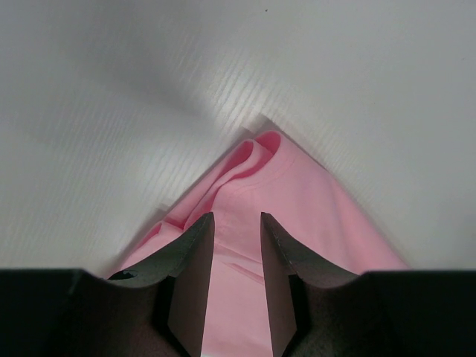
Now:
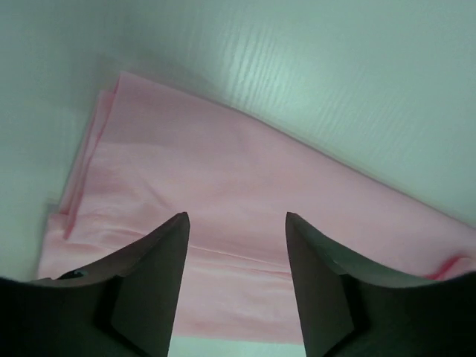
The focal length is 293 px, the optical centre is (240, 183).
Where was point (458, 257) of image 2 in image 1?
hidden
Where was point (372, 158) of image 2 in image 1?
[396, 224]
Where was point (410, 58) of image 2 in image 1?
[439, 157]
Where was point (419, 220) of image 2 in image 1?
hidden
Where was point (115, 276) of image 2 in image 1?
on the gripper
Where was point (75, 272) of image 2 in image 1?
on the gripper
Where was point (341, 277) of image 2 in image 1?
on the gripper
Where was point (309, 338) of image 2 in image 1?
on the gripper
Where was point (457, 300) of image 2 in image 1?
on the gripper
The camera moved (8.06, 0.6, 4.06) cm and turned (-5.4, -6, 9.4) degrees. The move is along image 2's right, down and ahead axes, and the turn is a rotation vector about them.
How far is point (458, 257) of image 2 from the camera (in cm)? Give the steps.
Match in image 1: hidden, so can't triangulate
Depth by eye ≈ 32.9 cm
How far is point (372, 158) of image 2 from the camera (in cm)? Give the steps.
Match in image 1: (396, 224)
Lens distortion: small
Corrected for the turn = (396, 224) rotated by (5.4, 6, -9.4) degrees = (440, 168)
Shift in x = 440 - 372 = 68 px
Pixels from centre = 440 - 240 = 200 px
Depth = (focal length · move right - pixels from centre · move ahead) / shift = (293 · 8.06 - 200 · 4.06) / 68 = (2361.58 - 812) / 68 = 1549.58 / 68 = 22.8 cm
